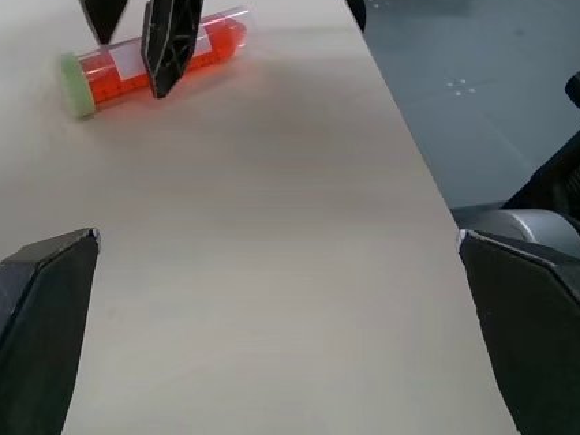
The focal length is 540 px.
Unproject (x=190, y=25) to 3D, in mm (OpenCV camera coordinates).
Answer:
(-48, -94, 258)

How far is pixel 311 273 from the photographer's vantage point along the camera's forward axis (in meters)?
0.231

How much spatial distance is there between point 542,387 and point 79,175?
240mm

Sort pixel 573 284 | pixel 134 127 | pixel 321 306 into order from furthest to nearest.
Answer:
pixel 134 127, pixel 321 306, pixel 573 284

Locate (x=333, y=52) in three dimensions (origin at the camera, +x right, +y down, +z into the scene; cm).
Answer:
(2.6, -10.1, 33.3)

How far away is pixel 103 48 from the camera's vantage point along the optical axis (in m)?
0.285

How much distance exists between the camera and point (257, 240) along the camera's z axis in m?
0.242

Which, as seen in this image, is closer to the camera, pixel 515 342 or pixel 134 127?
pixel 515 342

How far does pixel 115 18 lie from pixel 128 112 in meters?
0.055

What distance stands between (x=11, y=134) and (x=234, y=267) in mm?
157

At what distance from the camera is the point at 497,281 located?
0.094 m

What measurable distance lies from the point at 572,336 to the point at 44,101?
0.996 feet

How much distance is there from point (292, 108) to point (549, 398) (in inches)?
9.42

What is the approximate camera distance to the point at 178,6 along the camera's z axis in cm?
24.7

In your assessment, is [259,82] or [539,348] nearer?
[539,348]

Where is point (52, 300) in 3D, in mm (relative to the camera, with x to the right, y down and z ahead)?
(-34, 12, 75)

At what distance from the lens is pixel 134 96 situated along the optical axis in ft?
1.000

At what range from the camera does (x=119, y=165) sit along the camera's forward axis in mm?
271

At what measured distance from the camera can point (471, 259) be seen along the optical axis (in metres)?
0.104

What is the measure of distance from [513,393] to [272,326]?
13.5cm

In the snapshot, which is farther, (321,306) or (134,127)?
(134,127)

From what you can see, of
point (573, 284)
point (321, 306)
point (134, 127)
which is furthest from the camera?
point (134, 127)

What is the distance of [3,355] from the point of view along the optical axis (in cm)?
6.0
